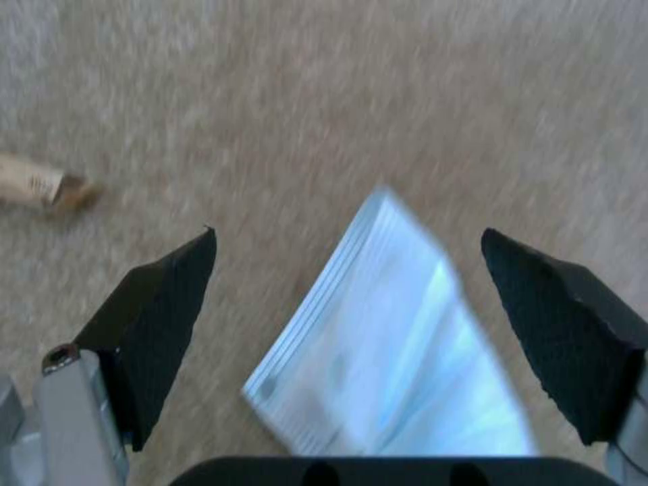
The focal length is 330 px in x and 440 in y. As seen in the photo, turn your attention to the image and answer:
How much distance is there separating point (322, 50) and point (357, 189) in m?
0.069

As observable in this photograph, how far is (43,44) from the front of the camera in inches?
6.68

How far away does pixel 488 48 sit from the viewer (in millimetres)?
196

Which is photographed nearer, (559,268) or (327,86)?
(559,268)

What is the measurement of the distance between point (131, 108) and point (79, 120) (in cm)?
2.4

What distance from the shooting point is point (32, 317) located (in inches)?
4.99

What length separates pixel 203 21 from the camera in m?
0.185

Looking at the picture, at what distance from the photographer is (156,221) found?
14.6 centimetres

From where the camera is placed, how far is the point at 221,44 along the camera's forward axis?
180 mm

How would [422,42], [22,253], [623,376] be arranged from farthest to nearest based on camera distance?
1. [422,42]
2. [22,253]
3. [623,376]

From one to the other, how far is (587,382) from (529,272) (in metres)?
0.027

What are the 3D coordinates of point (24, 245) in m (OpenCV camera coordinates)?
(-0.125, 0.001, 0.135)

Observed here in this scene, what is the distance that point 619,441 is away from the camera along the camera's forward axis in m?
0.071

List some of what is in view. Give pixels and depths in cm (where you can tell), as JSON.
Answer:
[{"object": "light-blue mask", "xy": [398, 352]}, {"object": "stick", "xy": [40, 185], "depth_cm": 14.3}]

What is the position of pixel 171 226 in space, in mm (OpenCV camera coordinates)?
(-69, -6, 147)

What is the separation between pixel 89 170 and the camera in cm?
15.1

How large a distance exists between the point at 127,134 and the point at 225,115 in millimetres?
46
